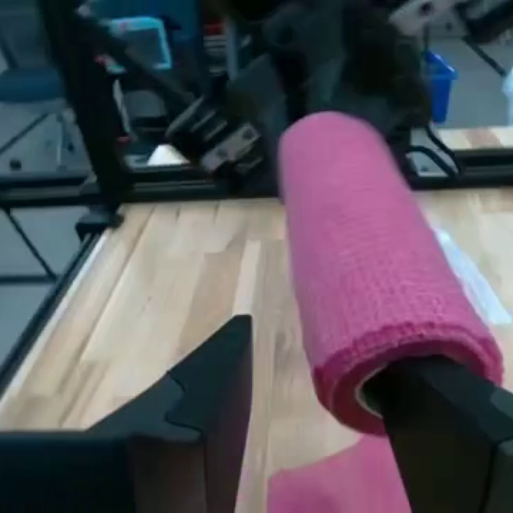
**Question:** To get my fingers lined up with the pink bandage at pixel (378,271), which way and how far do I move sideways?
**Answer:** Looks like 0.4 in right.

